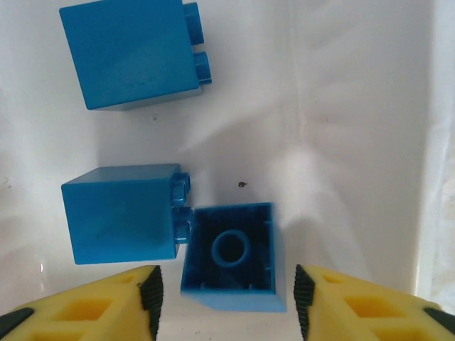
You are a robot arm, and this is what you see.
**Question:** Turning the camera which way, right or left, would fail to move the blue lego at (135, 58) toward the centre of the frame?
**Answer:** right

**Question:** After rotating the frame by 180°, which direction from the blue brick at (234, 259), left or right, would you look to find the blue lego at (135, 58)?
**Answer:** right

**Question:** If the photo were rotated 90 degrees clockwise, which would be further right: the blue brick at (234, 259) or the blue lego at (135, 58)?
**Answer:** the blue lego

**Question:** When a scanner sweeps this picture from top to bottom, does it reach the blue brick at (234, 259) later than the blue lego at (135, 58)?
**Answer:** yes

